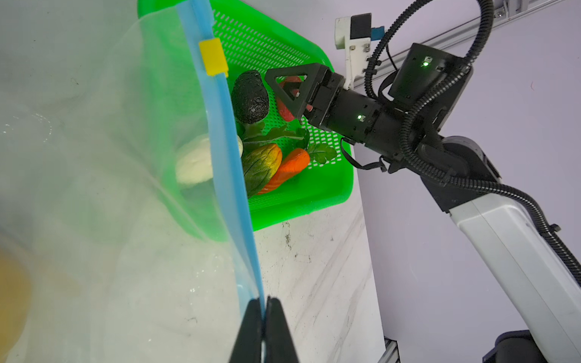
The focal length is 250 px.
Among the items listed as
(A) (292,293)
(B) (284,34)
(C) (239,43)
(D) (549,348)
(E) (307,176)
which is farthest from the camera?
(E) (307,176)

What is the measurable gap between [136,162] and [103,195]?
48mm

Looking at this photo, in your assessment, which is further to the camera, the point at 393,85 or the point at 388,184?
the point at 388,184

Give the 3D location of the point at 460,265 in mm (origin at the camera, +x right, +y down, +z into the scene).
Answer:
(414, 191, 680)

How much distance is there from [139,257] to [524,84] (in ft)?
2.618

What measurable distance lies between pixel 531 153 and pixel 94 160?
0.801m

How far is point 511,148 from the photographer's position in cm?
61.8

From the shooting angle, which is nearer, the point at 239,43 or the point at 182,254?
the point at 182,254

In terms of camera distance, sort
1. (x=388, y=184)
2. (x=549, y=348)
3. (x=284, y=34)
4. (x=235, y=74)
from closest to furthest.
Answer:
1. (x=549, y=348)
2. (x=284, y=34)
3. (x=235, y=74)
4. (x=388, y=184)

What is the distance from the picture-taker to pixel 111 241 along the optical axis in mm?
248

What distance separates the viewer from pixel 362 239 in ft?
2.336

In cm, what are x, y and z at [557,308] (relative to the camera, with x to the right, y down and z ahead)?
(25.2, 11.3, 27.6)

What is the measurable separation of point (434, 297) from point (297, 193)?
1.742ft

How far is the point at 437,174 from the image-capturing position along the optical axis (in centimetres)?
28.9

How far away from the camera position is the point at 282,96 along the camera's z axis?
0.337 meters

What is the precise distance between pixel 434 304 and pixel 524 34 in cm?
62.5

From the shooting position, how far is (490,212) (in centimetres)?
28.3

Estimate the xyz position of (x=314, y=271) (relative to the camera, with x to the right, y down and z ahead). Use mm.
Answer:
(44, 166, 520)

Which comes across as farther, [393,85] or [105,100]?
[393,85]

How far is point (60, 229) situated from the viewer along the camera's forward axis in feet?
0.708

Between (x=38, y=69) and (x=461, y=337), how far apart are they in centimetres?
92.8

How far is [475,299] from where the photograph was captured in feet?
2.190

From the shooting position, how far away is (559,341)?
10.96 inches
